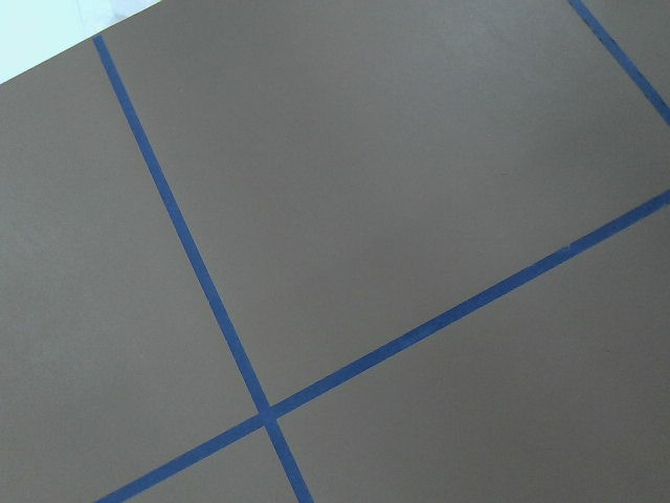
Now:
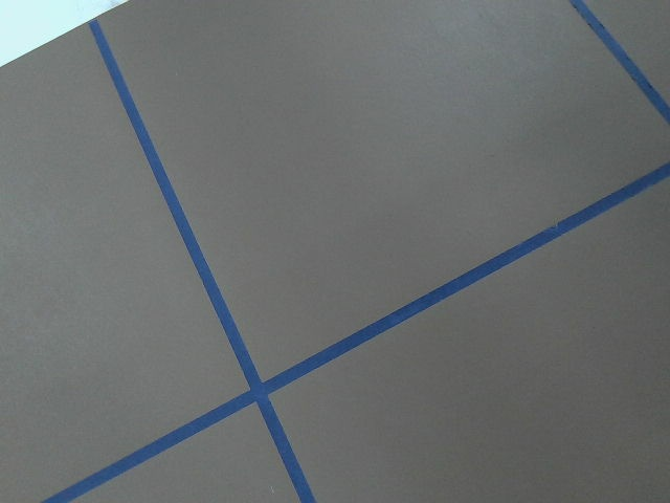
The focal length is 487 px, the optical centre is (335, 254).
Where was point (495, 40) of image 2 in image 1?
[505, 56]
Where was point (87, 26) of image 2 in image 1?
[90, 42]
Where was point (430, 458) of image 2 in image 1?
[441, 484]
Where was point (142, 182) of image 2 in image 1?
[148, 201]
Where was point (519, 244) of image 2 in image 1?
[531, 266]
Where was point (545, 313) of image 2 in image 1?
[557, 337]
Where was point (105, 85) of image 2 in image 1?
[109, 101]
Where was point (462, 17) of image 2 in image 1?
[471, 32]
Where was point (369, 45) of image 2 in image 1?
[376, 61]
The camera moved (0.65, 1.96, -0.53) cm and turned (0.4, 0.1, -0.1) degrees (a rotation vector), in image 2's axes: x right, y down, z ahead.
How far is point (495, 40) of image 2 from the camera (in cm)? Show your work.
Match in image 1: (505, 56)
Lens distortion: small
Corrected for the turn = (505, 56) rotated by (-0.4, -0.1, 0.1) degrees = (504, 60)
Disparity in y = 60 - 40 = 20 px
Pixels from centre = 60 - 254 = -194 px
Depth = (focal length * move down - pixels from centre * move ahead) / disparity = (487 * 1.96 - (-194) * (-0.53)) / 20 = (954.52 - 102.82) / 20 = 851.7 / 20 = 42.6 cm
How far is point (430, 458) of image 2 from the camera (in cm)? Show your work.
Match in image 1: (441, 484)
Lens distortion: small
Corrected for the turn = (441, 484) rotated by (-0.4, -0.1, 0.1) degrees = (440, 488)
Disparity in y = 488 - 458 = 30 px
Pixels from centre = 488 - 254 = 234 px
Depth = (focal length * move down - pixels from centre * move ahead) / disparity = (487 * 1.96 - 234 * (-0.53)) / 30 = (954.52 - (-124.02)) / 30 = 1078.54 / 30 = 36.0 cm
